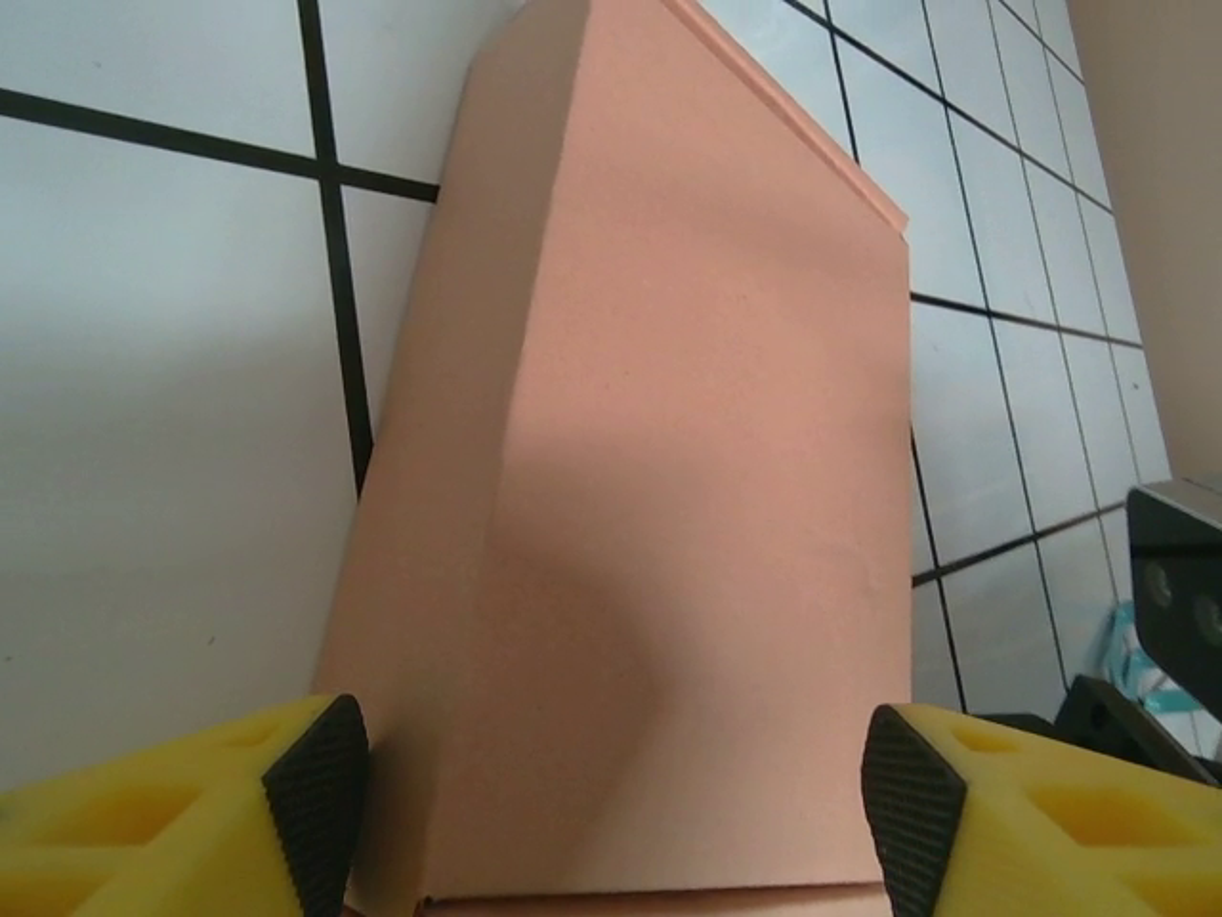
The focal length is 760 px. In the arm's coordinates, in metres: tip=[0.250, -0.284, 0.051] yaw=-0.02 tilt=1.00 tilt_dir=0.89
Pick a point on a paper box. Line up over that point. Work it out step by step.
Paper box: pixel (688, 480)
Spot straight below the gripper: (598, 736)
Offset right in the image ≈ 0.018 m
Offset up in the image ≈ 0.036 m
Image right, in the arm's axes = (cos(yaw), sin(yaw)) = (cos(-0.02), sin(-0.02)) = (1.000, -0.020)
Image up, in the arm's axes = (-sin(yaw), cos(yaw)) = (0.020, 1.000)
Move = offset right × image right + offset up × image up = 0.018 × (1.000, -0.020) + 0.036 × (0.020, 1.000) = (0.019, 0.036) m
New position = tip + move = (0.250, -0.284) + (0.019, 0.036) = (0.269, -0.248) m
Distance to move = √(0.019² + 0.036²) = 0.041 m
Lined up before moving (within 0.02 m)? 0.041 ≥ 0.02, so no
